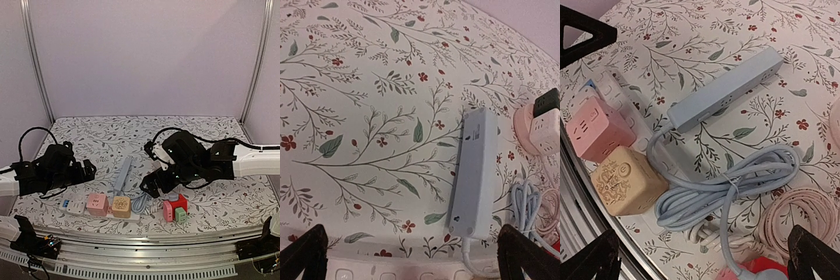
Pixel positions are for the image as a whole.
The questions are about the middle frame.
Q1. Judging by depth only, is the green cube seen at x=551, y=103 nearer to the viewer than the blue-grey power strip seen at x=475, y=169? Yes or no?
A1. no

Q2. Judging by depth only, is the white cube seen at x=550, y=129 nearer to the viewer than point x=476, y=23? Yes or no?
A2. yes

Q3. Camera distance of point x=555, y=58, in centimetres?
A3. 61 centimetres

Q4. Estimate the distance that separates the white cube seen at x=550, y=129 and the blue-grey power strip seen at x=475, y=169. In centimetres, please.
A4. 15 centimetres

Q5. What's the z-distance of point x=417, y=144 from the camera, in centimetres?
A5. 25 centimetres

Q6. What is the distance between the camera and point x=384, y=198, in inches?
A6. 8 inches

